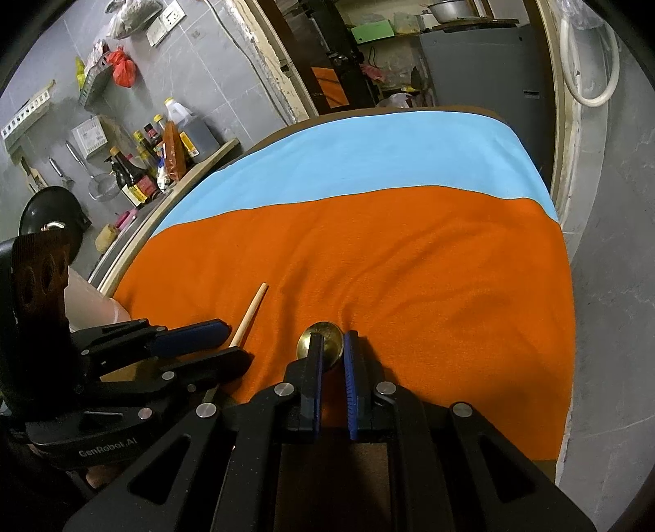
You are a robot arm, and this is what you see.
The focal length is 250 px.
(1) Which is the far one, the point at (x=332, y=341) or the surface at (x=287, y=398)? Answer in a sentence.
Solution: The point at (x=332, y=341) is deeper.
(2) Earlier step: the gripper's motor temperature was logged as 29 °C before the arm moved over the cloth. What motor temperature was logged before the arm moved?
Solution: The logged motor temperature was 29 °C.
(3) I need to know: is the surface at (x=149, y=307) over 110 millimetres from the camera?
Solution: Yes
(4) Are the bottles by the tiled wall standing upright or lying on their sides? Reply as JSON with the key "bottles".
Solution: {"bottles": "upright"}
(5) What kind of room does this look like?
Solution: A kitchen with grey tiled walls
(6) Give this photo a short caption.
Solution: Robot grippers over an orange and blue cloth
